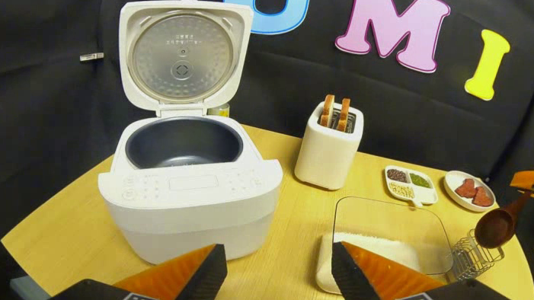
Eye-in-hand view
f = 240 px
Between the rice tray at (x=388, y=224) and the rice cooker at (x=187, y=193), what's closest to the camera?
the rice cooker

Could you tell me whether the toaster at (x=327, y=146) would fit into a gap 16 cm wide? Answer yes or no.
yes

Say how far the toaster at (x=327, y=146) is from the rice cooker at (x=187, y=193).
34.2 cm

